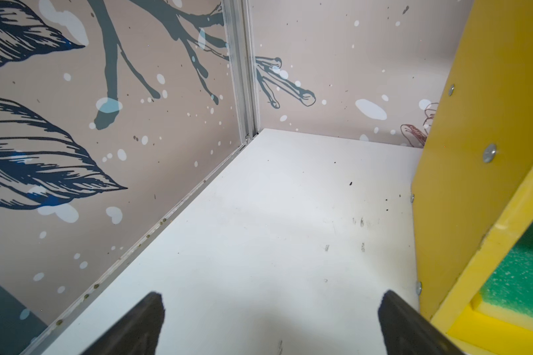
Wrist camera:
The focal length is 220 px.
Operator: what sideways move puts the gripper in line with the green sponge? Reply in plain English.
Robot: Roughly 0.202m to the right.
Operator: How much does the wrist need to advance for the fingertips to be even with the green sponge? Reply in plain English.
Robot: I'd say 0.051m.
